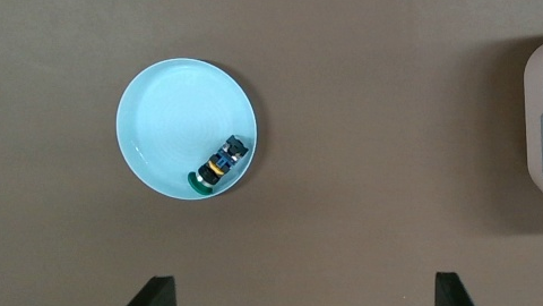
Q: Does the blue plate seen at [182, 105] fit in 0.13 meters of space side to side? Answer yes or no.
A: no
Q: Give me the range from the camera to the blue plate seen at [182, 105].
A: 57.3 centimeters
